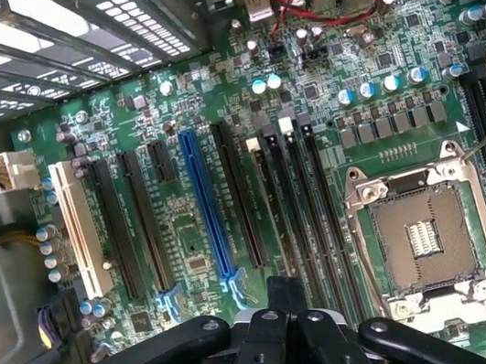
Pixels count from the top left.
A gripper closing on the bare CPU socket seen at <416, 239> needs an opening of about 50 mm.
The bare CPU socket seen at <416, 239> has a depth from the camera of 211 mm.
